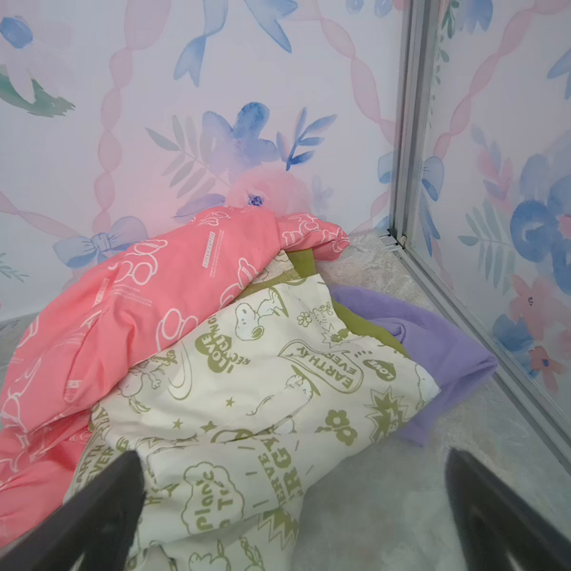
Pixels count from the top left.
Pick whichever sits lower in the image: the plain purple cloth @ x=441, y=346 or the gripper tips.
the gripper tips

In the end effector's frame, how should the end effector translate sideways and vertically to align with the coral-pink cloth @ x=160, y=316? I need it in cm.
left by 11.6, then down by 6.2

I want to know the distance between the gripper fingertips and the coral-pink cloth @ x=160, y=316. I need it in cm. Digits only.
22.1

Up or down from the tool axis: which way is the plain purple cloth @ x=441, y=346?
down

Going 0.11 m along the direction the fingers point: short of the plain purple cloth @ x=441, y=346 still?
yes

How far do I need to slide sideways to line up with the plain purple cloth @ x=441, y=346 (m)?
right by 0.159

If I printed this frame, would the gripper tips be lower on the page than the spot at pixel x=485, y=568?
no

